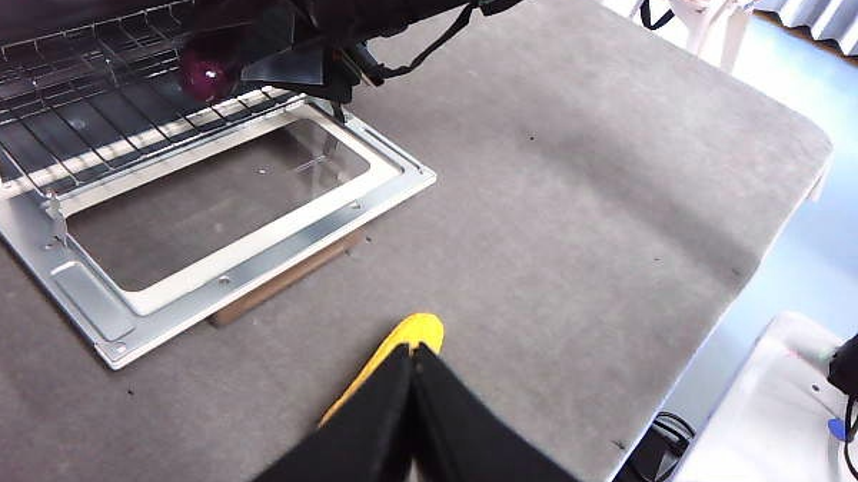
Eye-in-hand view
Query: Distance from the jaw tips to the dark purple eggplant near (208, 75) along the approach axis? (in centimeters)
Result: 39.3 centimeters or so.
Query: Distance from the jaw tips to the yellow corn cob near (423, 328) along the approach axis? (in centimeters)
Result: 29.0 centimeters or so.
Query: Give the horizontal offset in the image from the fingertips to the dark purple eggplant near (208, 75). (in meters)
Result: Maybe 0.153 meters left.
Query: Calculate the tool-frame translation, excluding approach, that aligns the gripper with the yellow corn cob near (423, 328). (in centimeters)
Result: It's 0.8 centimeters right and 14.6 centimeters down.
